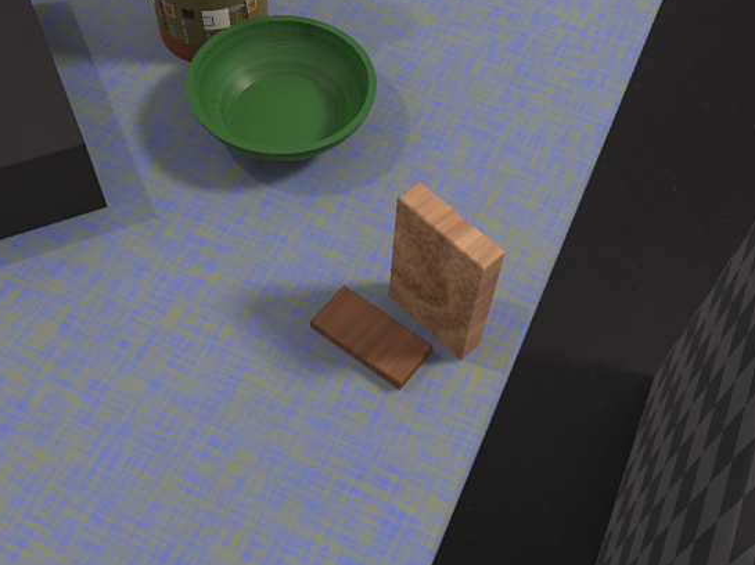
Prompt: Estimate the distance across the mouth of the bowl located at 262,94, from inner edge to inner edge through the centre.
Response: 9 centimetres

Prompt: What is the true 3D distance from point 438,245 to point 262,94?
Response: 18 centimetres

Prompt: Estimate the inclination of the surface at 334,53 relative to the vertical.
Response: 33 degrees

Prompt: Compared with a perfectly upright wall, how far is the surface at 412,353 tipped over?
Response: 89 degrees

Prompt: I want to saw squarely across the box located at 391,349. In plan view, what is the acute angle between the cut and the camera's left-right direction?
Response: 55 degrees

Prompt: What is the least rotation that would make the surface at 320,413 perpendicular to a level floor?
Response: 90 degrees

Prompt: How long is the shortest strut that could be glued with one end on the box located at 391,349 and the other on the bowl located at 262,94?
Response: 7 centimetres

